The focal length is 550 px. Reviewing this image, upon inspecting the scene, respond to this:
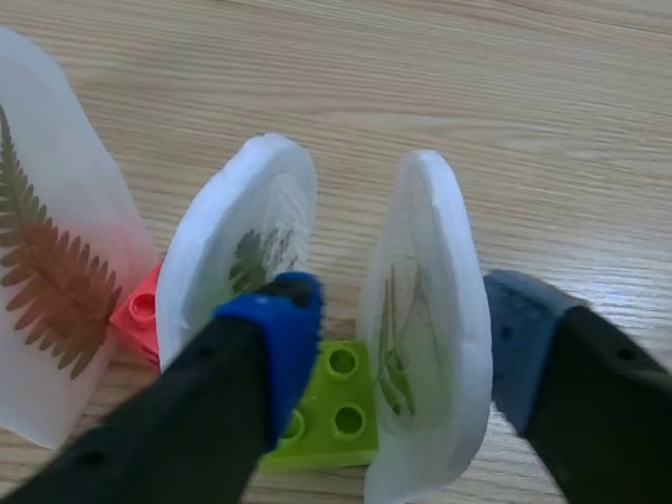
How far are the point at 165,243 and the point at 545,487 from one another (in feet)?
0.471

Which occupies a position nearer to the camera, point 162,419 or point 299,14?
point 162,419

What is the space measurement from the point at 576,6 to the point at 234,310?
0.904 ft

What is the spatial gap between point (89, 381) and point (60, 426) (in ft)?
0.047

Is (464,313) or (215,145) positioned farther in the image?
(215,145)

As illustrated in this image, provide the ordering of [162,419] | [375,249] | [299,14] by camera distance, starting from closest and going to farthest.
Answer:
[162,419], [375,249], [299,14]

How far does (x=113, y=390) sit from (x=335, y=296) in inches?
2.89

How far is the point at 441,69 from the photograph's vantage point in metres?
0.250

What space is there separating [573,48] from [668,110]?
0.055 metres

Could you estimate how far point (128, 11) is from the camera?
24.2cm

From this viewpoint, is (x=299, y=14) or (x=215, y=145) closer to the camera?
(x=215, y=145)

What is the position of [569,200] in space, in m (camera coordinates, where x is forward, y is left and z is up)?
(0.220, -0.095, 0.021)

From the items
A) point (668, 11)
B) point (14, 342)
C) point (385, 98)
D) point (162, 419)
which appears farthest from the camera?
point (668, 11)

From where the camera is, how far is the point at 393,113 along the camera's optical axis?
232 millimetres

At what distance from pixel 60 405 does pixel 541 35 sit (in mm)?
264

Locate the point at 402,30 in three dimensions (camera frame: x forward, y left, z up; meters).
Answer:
(0.261, -0.031, 0.104)

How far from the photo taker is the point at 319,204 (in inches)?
7.96

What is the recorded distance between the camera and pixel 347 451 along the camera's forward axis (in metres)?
0.137

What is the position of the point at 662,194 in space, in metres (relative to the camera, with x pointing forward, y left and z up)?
(0.229, -0.140, 0.025)

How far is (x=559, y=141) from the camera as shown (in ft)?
0.776

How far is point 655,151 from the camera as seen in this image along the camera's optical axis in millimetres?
242

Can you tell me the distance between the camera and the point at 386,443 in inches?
5.28

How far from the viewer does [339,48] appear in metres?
0.248
